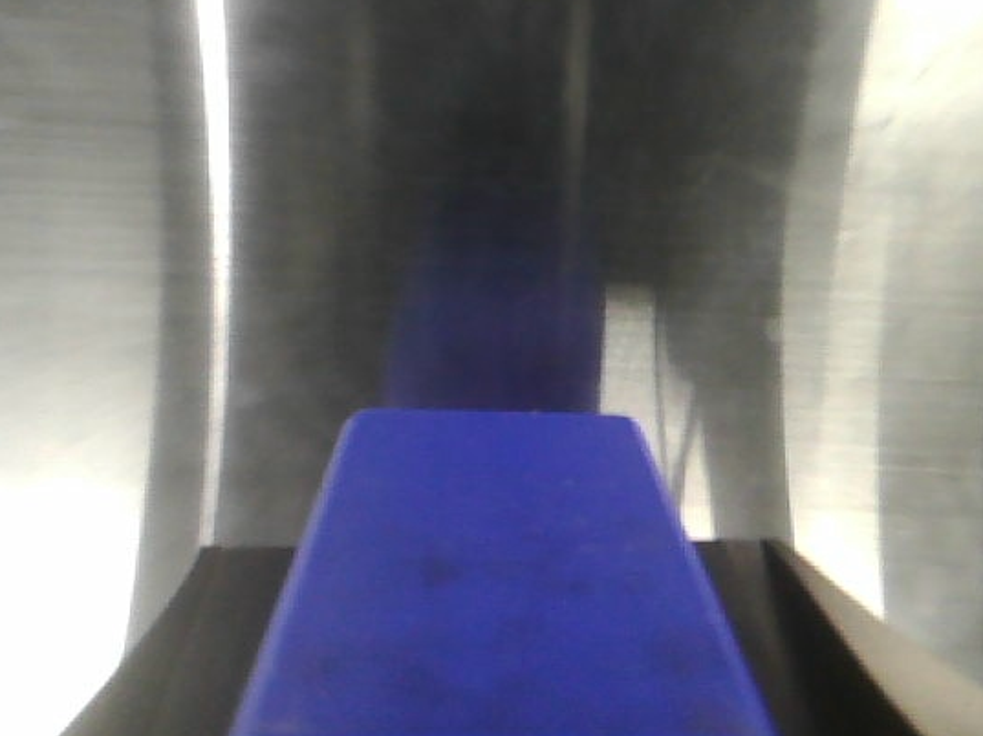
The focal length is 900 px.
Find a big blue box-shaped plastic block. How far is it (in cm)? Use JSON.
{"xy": [498, 650], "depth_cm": 7.2}
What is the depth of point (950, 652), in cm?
16.1
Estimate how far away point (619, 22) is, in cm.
13.4
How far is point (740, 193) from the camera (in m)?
0.14
